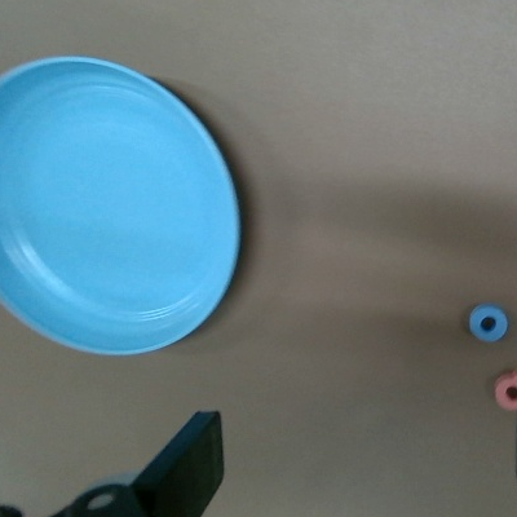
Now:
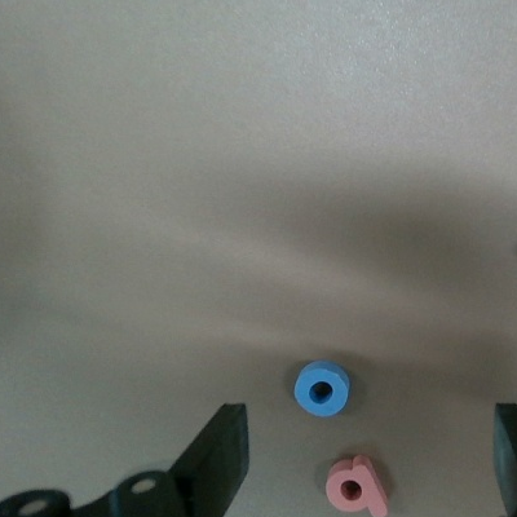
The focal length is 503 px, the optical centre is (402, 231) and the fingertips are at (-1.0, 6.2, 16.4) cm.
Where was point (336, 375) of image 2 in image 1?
[498, 310]
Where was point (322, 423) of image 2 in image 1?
[489, 347]
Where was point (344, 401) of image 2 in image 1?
[505, 328]
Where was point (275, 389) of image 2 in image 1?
[455, 325]
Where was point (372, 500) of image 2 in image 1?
out of view
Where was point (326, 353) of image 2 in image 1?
[488, 297]
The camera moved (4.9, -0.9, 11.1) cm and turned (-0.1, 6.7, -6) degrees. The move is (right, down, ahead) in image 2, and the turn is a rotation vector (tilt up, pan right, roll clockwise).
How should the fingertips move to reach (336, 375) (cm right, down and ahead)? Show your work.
Same point in image 1: (498, 310)
Lens distortion: small
Without the rotation = (498, 310) rotated by (0.1, -6.7, 6) degrees = (430, 314)
Disparity in x = 430 - 336 = 94 px
Pixels from centre = 430 - 402 = 28 px
Depth = (focal length * move right - pixels from centre * move ahead) / disparity = (503 * 4.9 - 28 * 11.1) / 94 = (2464.7 - 310.8) / 94 = 2153.9 / 94 = 22.9 cm
Right of the camera = (x - centre x) * depth / focal length = (336 - 402) * 22.9 / 503 = -3.0 cm
Down from the camera = (y - centre y) * depth / focal length = (375 - 231) * 22.9 / 503 = 6.6 cm
Offset = (right, down, depth) - fingertips = (-3.0, 6.6, 22.9) - (-1.0, 6.2, 16.4) = (-2.0, 0.4, 6.5) cm
Between the fingers? no
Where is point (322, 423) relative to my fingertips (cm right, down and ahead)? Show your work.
Same point in image 1: (489, 347)
Lens distortion: small
Without the rotation = (489, 347) rotated by (0.1, -6.7, 6) degrees = (417, 350)
Disparity in x = 417 - 322 = 95 px
Pixels from centre = 417 - 402 = 15 px
Depth = (focal length * move right - pixels from centre * move ahead) / disparity = (503 * 4.9 - 15 * 11.1) / 95 = (2464.7 - 166.5) / 95 = 2298.2 / 95 = 24.2 cm
Right of the camera = (x - centre x) * depth / focal length = (322 - 402) * 24.2 / 503 = -3.8 cm
Down from the camera = (y - centre y) * depth / focal length = (423 - 231) * 24.2 / 503 = 9.2 cm
Offset = (right, down, depth) - fingertips = (-3.8, 9.2, 24.2) - (-1.0, 6.2, 16.4) = (-2.8, 3.0, 7.8) cm
Between the fingers? no
